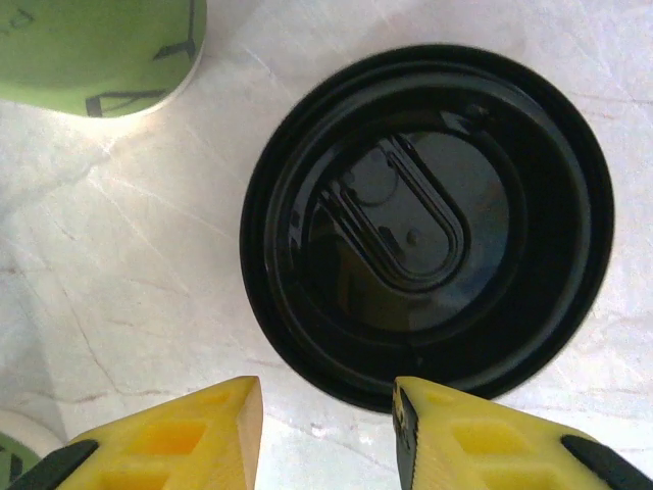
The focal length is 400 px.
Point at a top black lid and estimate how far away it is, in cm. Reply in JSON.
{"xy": [427, 227], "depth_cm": 12.1}
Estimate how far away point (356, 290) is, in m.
0.12
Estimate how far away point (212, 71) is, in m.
0.14
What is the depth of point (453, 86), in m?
0.10
